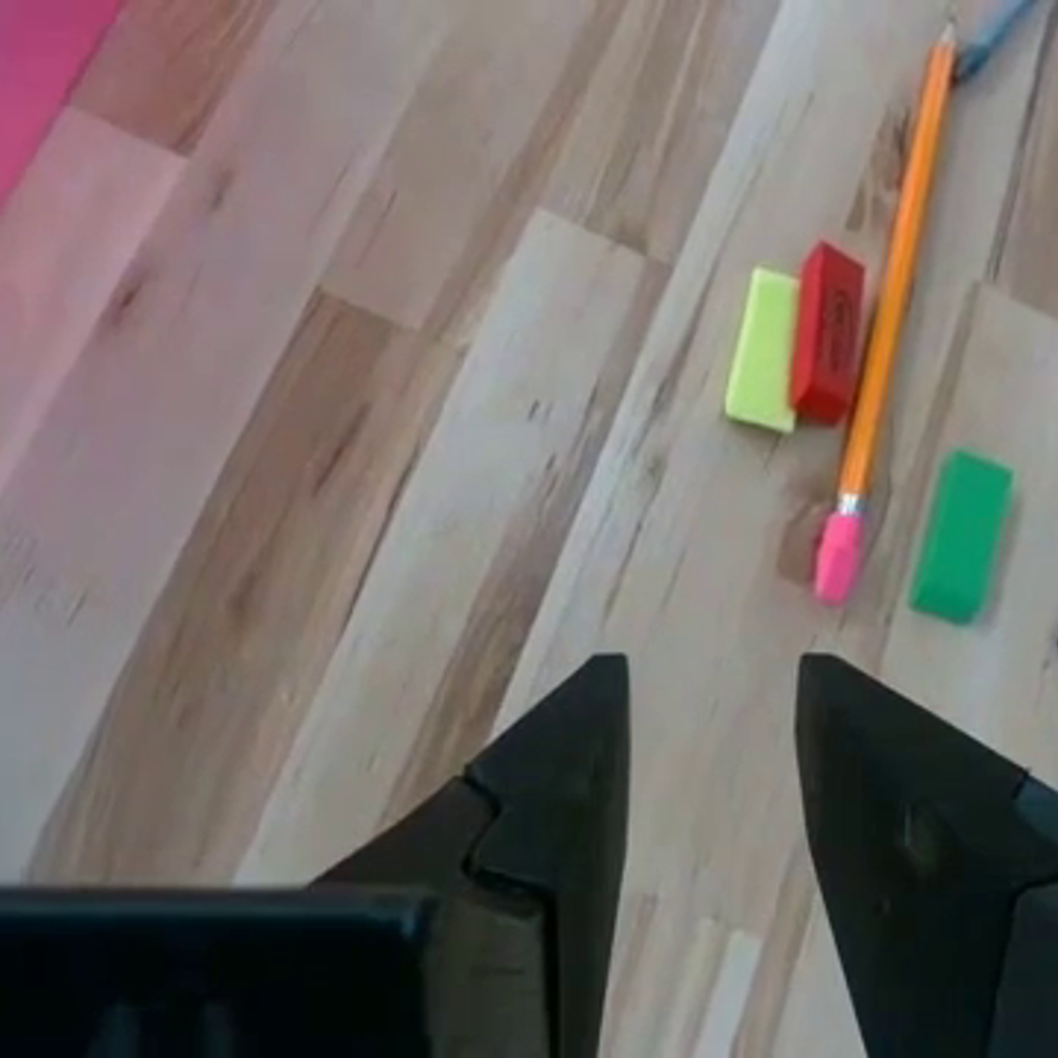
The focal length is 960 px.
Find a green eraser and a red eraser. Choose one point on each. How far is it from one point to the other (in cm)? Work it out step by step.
Green eraser: pixel (962, 536), depth ≈ 28.1 cm
Red eraser: pixel (827, 333), depth ≈ 27.4 cm
Difference across the image ≈ 7.2 cm
Depth difference = 28.1 - 27.4 = 0.7 cm
Total distance = sqrt(difference across the image^2 + depth difference^2) = sqrt(7.2^2 + 0.7^2) = 7.2 cm
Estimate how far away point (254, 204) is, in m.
0.26
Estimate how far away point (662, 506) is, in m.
0.27
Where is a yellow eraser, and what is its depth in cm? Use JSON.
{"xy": [765, 351], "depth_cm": 28.0}
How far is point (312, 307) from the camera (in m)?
0.26
